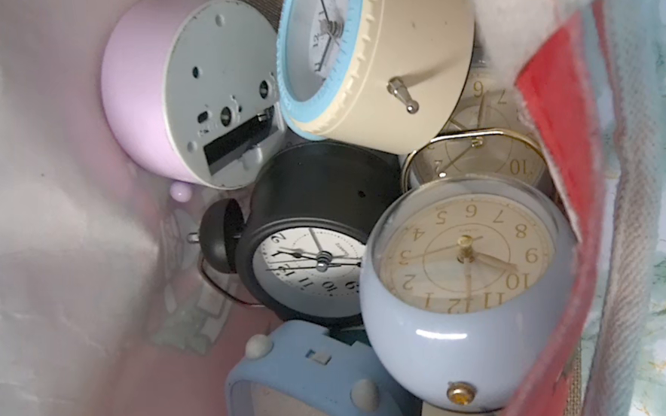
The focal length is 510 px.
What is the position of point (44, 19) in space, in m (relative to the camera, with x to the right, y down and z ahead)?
(-0.104, -0.065, 0.219)

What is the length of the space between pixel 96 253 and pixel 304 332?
91 mm

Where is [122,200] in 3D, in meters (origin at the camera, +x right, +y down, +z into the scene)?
(-0.088, -0.003, 0.248)

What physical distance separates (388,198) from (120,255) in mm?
119

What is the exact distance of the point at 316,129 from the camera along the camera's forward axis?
209mm

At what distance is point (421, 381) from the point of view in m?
0.176

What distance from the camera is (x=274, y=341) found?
244 millimetres

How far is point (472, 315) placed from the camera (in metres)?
0.163

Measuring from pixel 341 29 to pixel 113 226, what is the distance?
0.126 m

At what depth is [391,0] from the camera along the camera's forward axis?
18.4cm

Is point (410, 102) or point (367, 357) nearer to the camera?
point (410, 102)

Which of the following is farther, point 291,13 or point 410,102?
point 291,13

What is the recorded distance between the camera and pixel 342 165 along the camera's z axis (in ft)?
0.768

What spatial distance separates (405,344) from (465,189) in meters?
0.062

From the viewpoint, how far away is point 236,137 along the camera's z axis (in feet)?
0.845

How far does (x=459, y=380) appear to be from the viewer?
0.552 ft

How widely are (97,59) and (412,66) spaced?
13.5 cm

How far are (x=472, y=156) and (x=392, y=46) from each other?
6.5 centimetres

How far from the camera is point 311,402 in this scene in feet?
0.715

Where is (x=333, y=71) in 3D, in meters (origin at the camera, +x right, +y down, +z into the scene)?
(0.002, -0.048, 0.195)
